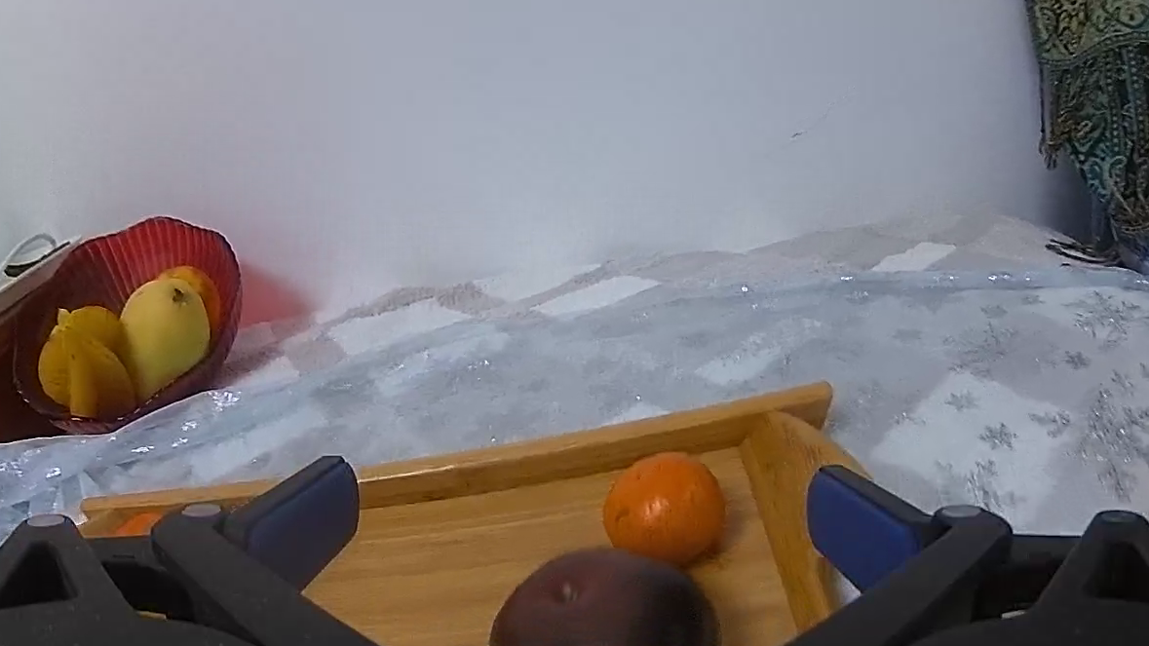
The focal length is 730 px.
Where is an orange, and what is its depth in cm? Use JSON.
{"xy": [667, 502], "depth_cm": 23.3}
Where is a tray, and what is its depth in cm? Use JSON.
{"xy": [455, 528], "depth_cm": 28.6}
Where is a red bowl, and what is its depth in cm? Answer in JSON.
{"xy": [103, 269], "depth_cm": 56.8}
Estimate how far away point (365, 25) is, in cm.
55.9
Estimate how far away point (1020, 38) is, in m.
0.537
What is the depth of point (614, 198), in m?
0.615
